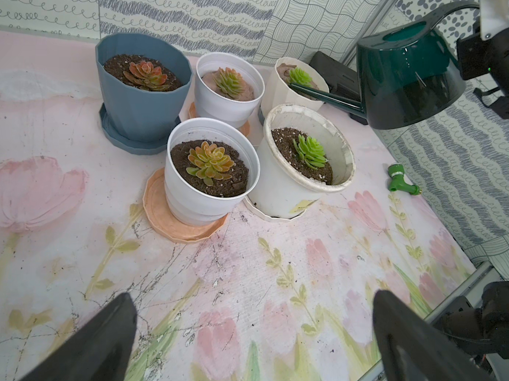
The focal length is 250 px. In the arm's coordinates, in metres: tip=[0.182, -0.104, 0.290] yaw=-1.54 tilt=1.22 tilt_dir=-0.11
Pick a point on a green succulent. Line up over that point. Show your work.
Green succulent: at (309, 148)
Spot straight below the gripper: (169, 367)
Offset right in the picture ≈ 0.155 m
Offset up in the picture ≈ 0.268 m
Picture right, in the arm's axes = (cos(yaw), sin(yaw)) = (cos(-1.54), sin(-1.54)) = (0.031, -1.000)
Picture up, in the arm's axes = (-sin(yaw), cos(yaw)) = (1.000, 0.031)
Move = offset right * picture right + offset up * picture up = 0.155 * (0.031, -1.000) + 0.268 * (1.000, 0.031) = (0.273, -0.147) m
Goal = tip + move = (0.182, -0.104) + (0.273, -0.147) = (0.455, -0.251) m
Distance to move = sqrt(0.273^2 + (-0.147)^2) = 0.310 m
Lined up to begin with (within 0.02 m)? 0.310 >= 0.02, so no
